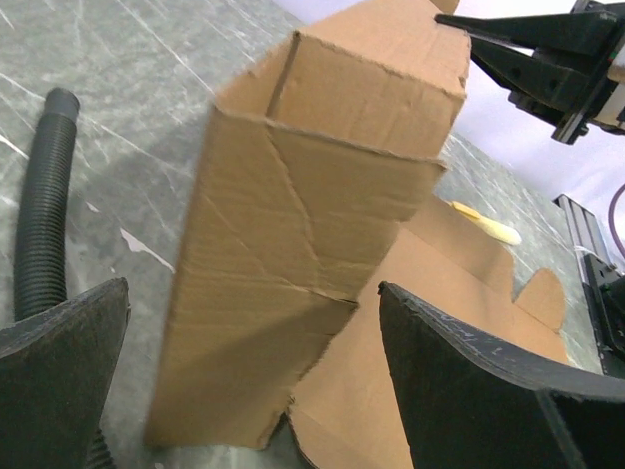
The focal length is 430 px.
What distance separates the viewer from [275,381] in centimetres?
17.7

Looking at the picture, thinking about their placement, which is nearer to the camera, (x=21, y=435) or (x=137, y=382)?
(x=21, y=435)

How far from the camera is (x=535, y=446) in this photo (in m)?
0.065

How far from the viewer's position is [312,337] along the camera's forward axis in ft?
0.517

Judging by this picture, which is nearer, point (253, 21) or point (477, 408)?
point (477, 408)

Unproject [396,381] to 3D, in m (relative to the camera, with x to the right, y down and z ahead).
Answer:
(0.024, 0.044, 0.130)

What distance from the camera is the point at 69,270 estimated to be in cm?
23.5

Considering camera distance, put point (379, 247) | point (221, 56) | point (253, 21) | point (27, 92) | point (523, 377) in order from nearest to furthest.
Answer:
point (523, 377) < point (379, 247) < point (27, 92) < point (221, 56) < point (253, 21)

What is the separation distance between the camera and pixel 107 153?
12.24 inches

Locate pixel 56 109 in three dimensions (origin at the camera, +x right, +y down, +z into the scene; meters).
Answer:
(-0.178, -0.087, 0.282)

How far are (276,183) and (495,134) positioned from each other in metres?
0.782

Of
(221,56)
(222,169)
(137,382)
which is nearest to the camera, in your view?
(222,169)

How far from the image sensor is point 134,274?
0.257 m

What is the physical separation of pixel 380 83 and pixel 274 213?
49mm

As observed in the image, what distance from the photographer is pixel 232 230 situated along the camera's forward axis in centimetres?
11.7

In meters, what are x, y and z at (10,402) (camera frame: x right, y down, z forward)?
(-0.058, 0.032, 0.076)

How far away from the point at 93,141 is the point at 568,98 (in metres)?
0.318

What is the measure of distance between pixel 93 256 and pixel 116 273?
0.058ft

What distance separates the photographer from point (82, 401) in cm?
10.8

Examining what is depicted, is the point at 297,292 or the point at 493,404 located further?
the point at 297,292

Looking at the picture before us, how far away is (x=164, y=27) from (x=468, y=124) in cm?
55.0

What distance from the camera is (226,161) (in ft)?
0.336

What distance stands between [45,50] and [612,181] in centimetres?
86.0
